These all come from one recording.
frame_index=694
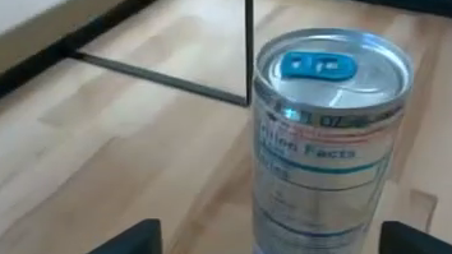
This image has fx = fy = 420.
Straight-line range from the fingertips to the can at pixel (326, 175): 0.042 m.
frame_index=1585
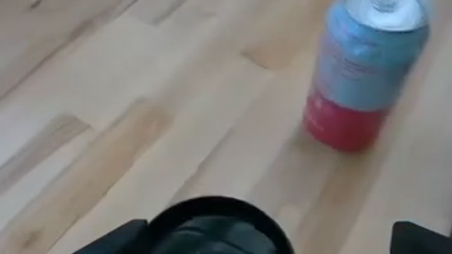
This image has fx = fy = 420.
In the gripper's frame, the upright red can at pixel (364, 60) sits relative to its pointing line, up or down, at 0.030 m up.
